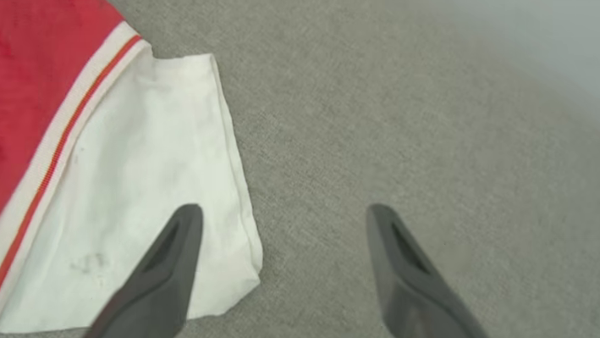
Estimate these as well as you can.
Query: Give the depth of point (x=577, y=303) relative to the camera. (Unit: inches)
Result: 10.1
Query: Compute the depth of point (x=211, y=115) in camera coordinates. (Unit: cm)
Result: 22.2
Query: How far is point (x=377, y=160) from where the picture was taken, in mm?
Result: 248
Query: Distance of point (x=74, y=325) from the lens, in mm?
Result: 175
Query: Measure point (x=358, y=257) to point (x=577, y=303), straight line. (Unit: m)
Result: 0.149
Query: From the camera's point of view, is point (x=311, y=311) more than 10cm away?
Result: yes
